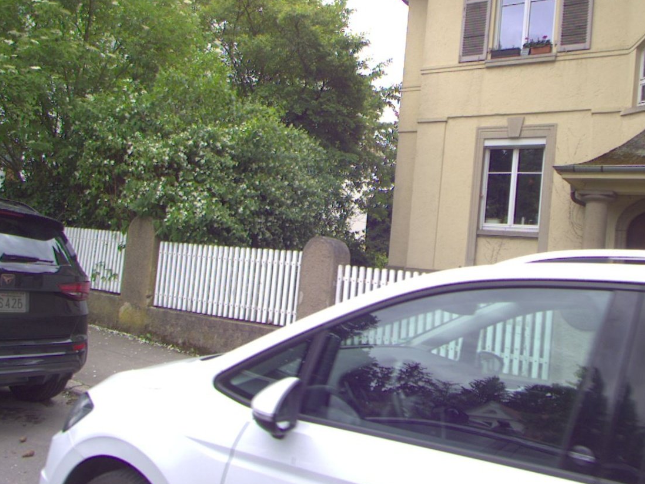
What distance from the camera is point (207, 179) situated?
25.8 feet

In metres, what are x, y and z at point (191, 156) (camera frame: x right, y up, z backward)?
(-1.81, 1.14, -8.29)

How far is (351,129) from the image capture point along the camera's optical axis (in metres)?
14.6

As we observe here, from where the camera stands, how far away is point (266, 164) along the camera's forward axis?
8412 mm

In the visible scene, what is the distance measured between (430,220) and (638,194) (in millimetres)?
4106

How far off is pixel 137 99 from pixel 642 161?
25.1ft

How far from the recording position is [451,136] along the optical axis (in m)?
12.0

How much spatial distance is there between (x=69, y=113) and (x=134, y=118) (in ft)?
3.58

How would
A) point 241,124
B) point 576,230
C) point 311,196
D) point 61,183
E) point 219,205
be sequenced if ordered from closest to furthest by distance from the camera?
1. point 219,205
2. point 241,124
3. point 311,196
4. point 61,183
5. point 576,230

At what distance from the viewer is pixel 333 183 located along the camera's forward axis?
430 inches

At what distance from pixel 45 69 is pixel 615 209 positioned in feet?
29.9

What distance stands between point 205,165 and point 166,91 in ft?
4.25

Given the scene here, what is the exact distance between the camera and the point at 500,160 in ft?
44.9

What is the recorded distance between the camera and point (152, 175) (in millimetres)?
8062

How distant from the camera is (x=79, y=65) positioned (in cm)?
881

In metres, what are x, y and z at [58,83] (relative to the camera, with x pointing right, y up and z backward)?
(-3.61, 2.09, -8.36)

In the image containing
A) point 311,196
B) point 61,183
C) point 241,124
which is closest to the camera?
point 241,124

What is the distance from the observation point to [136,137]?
8136 millimetres

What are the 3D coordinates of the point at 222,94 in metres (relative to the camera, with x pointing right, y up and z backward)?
(-1.40, 1.99, -8.41)

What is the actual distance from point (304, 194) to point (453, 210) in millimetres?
4241

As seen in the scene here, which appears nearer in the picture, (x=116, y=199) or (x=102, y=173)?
(x=116, y=199)

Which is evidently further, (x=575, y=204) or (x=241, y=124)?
(x=575, y=204)

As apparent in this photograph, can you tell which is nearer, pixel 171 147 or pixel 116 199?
pixel 171 147
